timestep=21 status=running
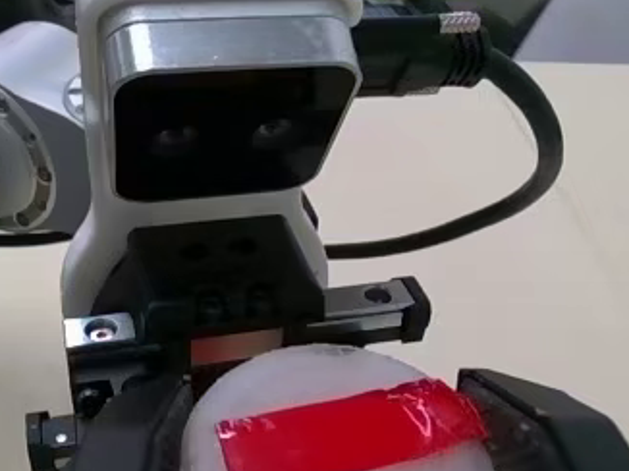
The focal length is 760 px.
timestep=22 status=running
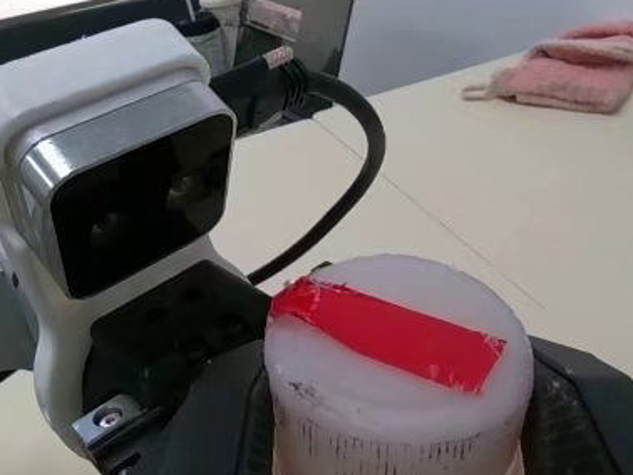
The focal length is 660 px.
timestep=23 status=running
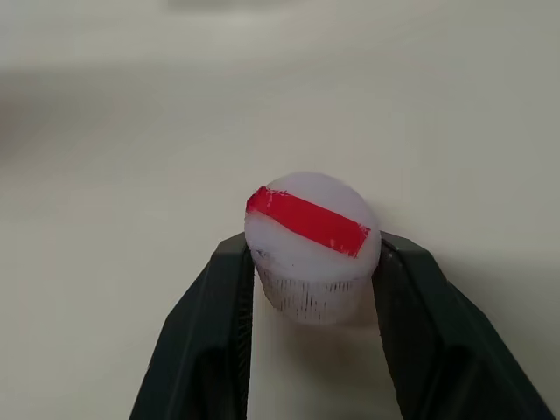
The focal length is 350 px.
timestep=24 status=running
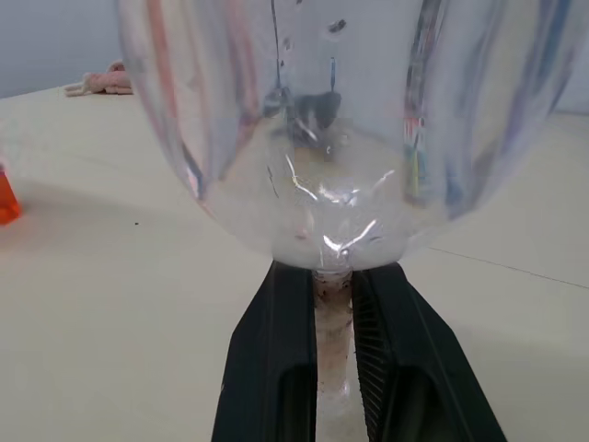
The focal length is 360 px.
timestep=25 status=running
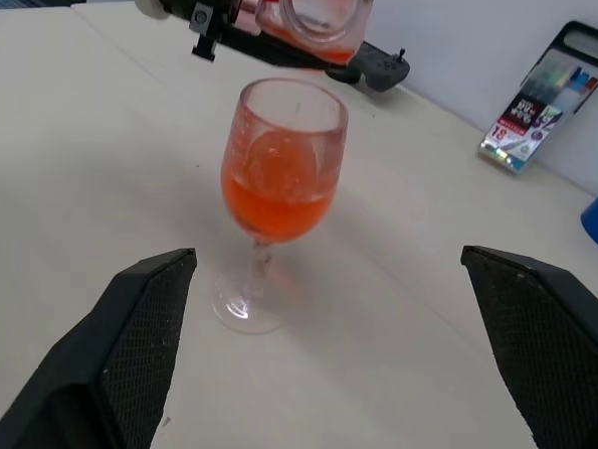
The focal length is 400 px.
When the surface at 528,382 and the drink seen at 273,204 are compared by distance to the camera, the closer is the surface at 528,382.
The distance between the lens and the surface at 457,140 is sixty-one centimetres.
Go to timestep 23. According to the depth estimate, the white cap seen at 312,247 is seven centimetres from the camera.
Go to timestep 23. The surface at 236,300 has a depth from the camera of seven centimetres.
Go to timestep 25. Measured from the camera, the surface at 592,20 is fifty-two centimetres away.
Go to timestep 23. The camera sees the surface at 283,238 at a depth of eight centimetres.
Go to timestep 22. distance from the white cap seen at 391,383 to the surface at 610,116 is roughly sixty-seven centimetres
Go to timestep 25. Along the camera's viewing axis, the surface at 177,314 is nine centimetres out.
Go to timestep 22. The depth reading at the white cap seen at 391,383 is eight centimetres.
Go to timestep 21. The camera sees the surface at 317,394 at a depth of ten centimetres.
